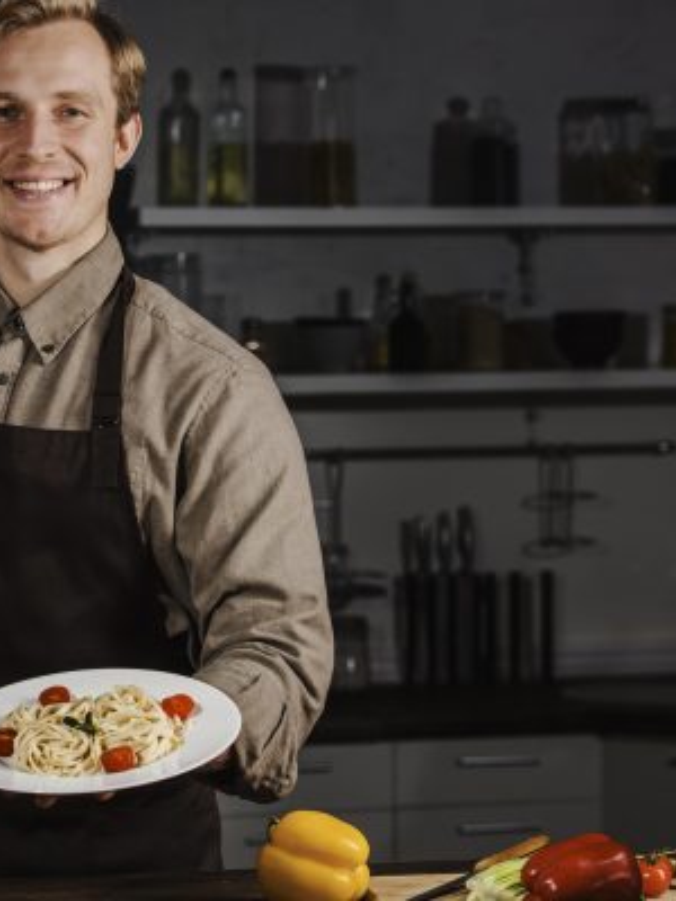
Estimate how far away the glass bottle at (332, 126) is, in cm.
516.8
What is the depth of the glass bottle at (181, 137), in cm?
513.3
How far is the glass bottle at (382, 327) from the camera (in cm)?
520.7
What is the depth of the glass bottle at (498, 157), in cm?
527.7
